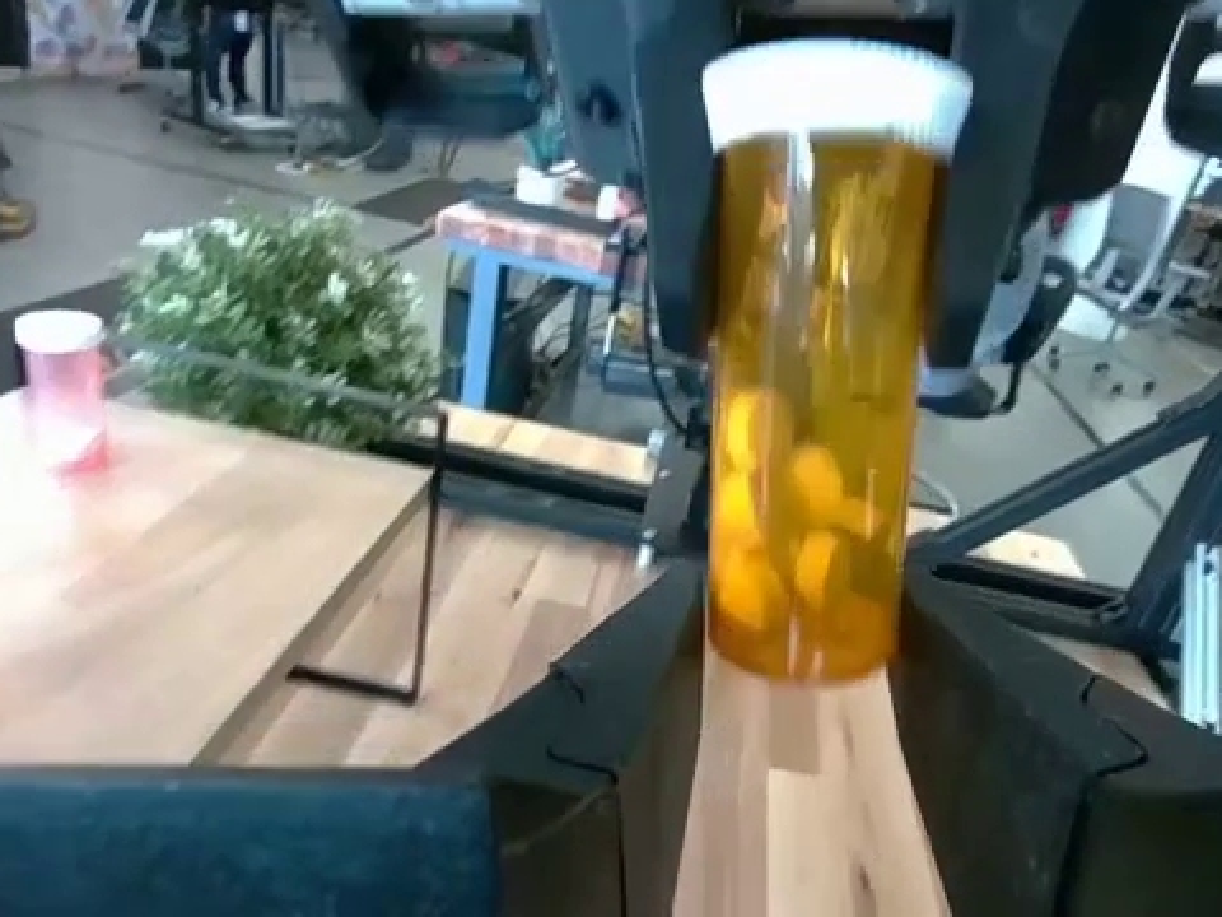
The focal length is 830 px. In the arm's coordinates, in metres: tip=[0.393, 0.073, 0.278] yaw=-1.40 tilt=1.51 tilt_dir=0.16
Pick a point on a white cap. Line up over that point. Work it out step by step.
White cap: at (52, 329)
Where the gripper would land: (809, 609)
Error right in the picture ≈ -0.269 m
Error up in the picture ≈ 0.221 m
Picture right, in the arm's axes = (cos(yaw), sin(yaw)) = (cos(-1.40), sin(-1.40)) = (0.170, -0.985)
Picture up, in the arm's axes = (-sin(yaw), cos(yaw)) = (0.985, 0.170)
Move = error right × picture right + error up × picture up = -0.269 × (0.170, -0.985) + 0.221 × (0.985, 0.170) = (0.172, 0.303) m
Target = tip + move = (0.393, 0.073) + (0.172, 0.303) = (0.565, 0.376) m
Length of the move = √(0.172² + 0.303²) = 0.348 m
Lined up already (within 0.02 m)? 0.348 ≥ 0.02, so no
